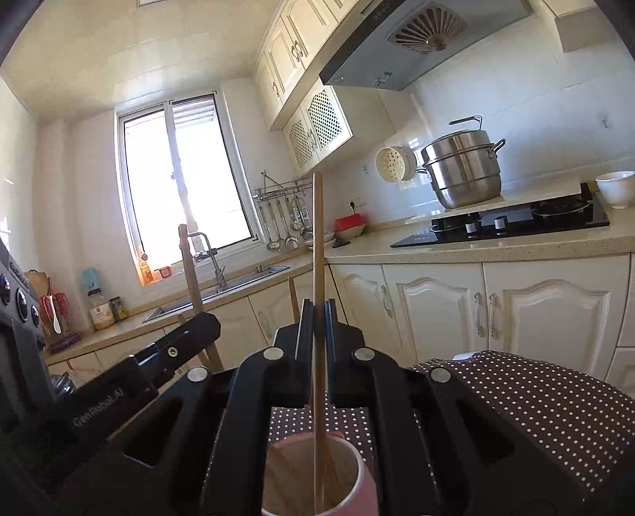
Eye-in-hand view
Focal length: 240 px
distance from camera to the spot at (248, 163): 65.2 inches
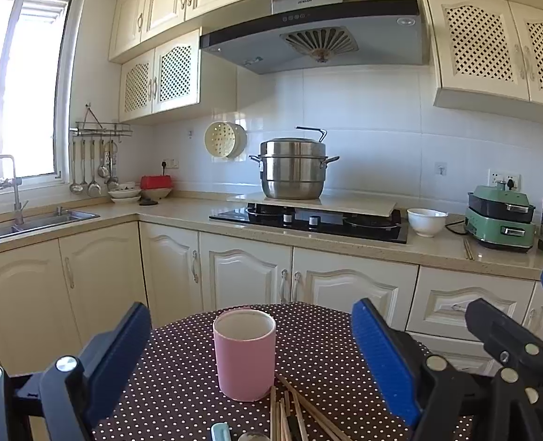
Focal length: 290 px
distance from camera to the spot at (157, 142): 76.9 inches
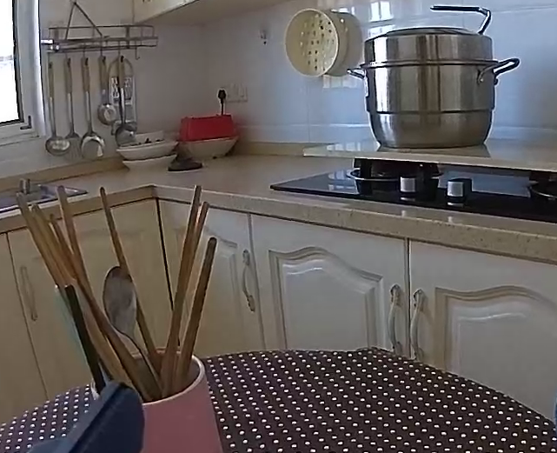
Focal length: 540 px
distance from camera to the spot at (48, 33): 65.6 inches
